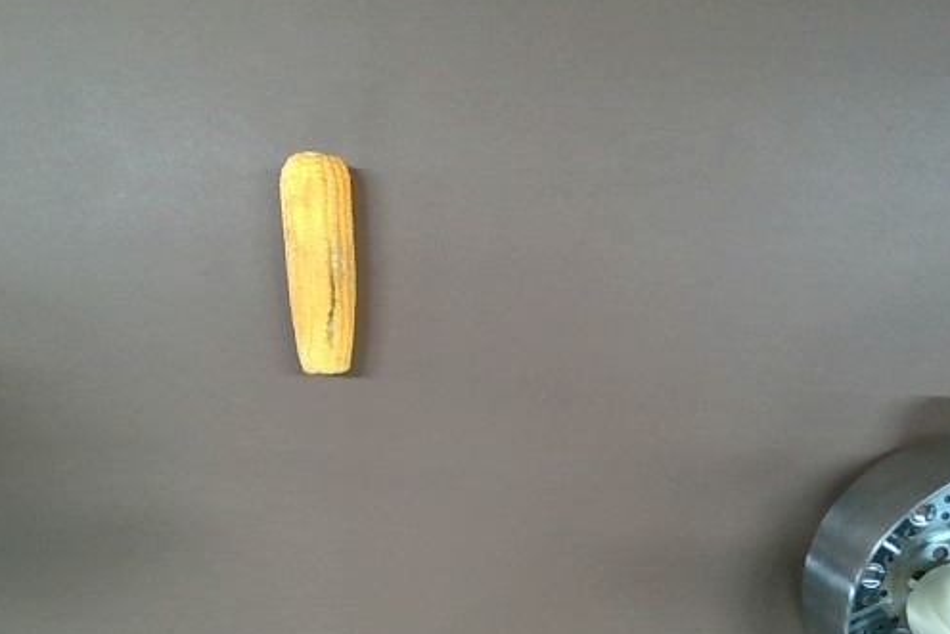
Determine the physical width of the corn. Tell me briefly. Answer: Around 0.048 metres, I'd say.
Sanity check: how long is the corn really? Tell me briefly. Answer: It's about 0.151 metres long.
